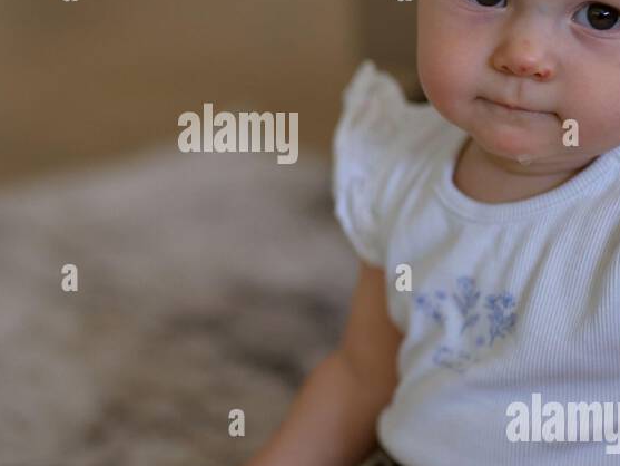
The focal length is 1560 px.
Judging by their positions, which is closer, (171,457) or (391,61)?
(171,457)

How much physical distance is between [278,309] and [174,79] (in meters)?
0.91

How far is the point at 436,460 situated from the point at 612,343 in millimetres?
114

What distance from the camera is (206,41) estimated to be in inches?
95.7

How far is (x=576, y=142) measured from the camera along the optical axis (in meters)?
0.73

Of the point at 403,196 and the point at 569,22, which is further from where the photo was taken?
the point at 403,196

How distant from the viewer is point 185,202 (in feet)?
5.39

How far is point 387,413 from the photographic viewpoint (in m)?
0.84

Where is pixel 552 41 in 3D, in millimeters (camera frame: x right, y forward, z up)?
(109, 706, 86)

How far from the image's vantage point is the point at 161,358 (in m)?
1.27

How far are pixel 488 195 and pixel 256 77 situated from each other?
1.42 m

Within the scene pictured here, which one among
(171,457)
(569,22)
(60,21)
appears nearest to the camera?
(569,22)

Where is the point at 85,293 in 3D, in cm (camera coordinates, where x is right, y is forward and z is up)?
(-20, 140, -5)

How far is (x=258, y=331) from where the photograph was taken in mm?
1311

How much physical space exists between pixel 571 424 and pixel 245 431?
0.41 m

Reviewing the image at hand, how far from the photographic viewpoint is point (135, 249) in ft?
4.97

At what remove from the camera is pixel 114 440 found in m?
1.13

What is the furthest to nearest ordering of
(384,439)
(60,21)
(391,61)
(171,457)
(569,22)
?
(60,21)
(391,61)
(171,457)
(384,439)
(569,22)

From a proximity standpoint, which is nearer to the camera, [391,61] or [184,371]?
[184,371]

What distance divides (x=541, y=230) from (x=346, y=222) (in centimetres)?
13

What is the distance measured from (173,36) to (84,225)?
0.94 m

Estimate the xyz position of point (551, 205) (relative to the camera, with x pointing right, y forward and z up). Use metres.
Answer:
(0.12, 0.77, 0.01)

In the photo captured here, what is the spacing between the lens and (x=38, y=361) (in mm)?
1259
